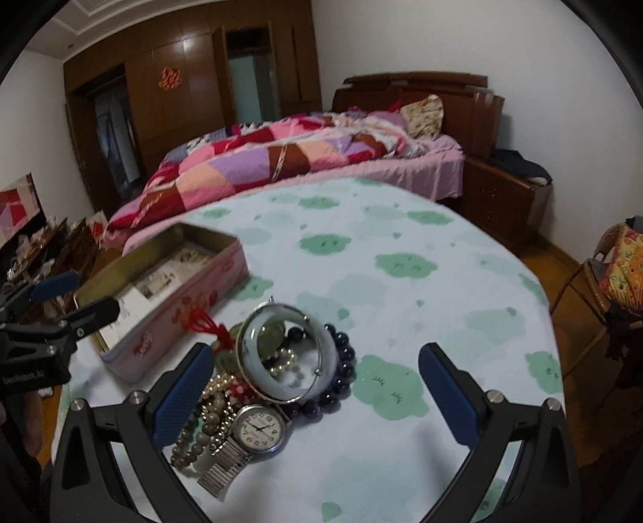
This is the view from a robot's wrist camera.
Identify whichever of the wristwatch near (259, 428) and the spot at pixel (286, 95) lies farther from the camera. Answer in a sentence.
In this photo, of the wristwatch near (259, 428) and the spot at pixel (286, 95), the more distant one is the spot at pixel (286, 95).
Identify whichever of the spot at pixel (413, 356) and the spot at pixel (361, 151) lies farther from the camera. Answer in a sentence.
In this photo, of the spot at pixel (413, 356) and the spot at pixel (361, 151), the more distant one is the spot at pixel (361, 151).
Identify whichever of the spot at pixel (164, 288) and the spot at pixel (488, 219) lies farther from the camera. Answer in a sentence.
In this photo, of the spot at pixel (164, 288) and the spot at pixel (488, 219), the more distant one is the spot at pixel (488, 219).
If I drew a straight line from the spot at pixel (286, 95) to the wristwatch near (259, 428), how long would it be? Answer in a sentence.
The actual distance between the spot at pixel (286, 95) and the wristwatch near (259, 428) is close to 358.3 cm.
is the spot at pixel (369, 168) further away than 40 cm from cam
Yes.
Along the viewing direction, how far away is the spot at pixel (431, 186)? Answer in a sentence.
The spot at pixel (431, 186) has a depth from the camera of 120.6 cm.
